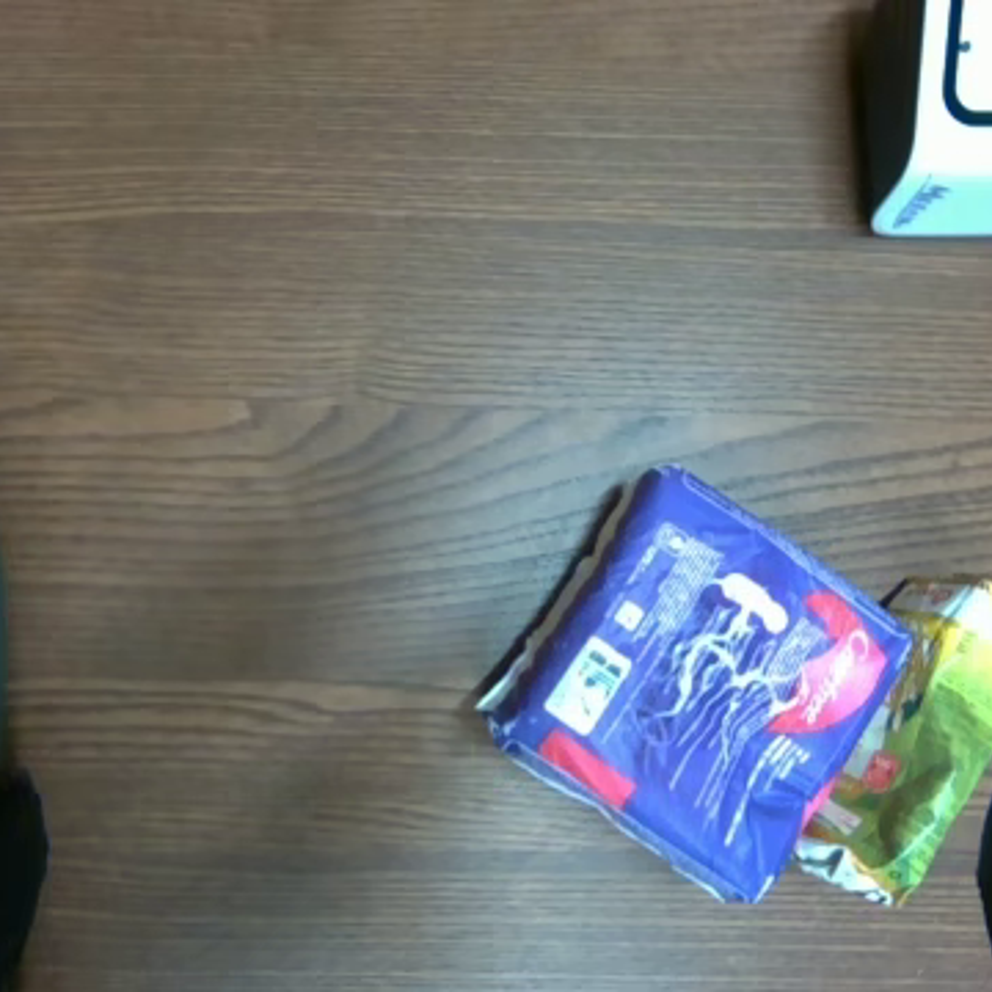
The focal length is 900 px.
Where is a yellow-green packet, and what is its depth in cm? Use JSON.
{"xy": [874, 830], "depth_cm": 35.0}
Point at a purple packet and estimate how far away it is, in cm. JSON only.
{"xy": [679, 704], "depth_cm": 34.0}
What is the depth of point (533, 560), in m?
0.402
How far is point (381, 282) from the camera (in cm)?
41.2
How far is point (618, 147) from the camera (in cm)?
42.7
